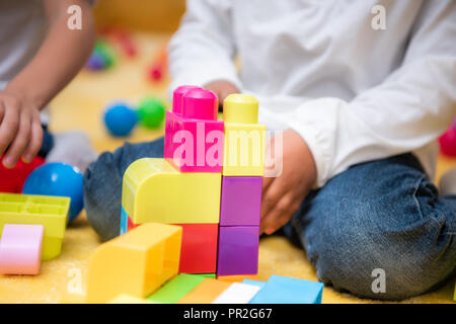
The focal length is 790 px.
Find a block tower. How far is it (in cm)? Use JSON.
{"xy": [204, 183], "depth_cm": 73.5}
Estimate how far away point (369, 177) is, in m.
0.907
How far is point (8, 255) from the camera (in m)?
0.794
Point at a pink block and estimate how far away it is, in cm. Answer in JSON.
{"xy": [195, 134], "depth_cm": 72.2}
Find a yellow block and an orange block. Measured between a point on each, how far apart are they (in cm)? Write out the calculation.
Yellow block: pixel (169, 193), depth ≈ 72.7 cm
Orange block: pixel (135, 262), depth ≈ 64.6 cm
Gap across the image ≈ 5.7 cm
Depth gap = 72.7 - 64.6 = 8.1 cm
Total distance = √(gap across the image² + depth gap²) = √(5.7² + 8.1²) = 9.9 cm
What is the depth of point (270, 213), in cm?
87.5
